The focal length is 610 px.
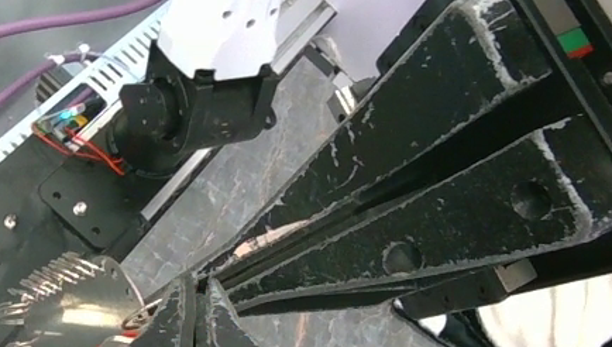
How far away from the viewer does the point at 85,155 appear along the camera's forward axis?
46.5 cm

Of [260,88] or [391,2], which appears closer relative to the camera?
[260,88]

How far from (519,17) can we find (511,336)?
1.695ft

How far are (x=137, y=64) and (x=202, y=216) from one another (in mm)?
151

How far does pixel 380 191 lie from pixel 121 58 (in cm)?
43.8

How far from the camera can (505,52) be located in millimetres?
121

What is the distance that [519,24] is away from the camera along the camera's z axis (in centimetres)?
12.4

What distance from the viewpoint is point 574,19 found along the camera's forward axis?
0.128 meters

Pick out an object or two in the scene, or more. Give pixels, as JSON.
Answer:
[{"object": "ring", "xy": [136, 319]}]

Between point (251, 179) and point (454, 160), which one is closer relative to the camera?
point (454, 160)

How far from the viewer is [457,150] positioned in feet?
0.457

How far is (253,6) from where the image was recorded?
0.362 meters

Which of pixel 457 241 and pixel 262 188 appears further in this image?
pixel 262 188

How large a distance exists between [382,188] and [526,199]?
0.033 metres

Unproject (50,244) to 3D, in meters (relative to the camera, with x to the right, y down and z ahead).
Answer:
(-0.190, 0.052, 0.427)

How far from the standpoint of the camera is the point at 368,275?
0.486 ft

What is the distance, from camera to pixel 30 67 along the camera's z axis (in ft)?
1.569

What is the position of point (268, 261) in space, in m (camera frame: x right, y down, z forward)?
(-0.010, 0.023, 0.159)
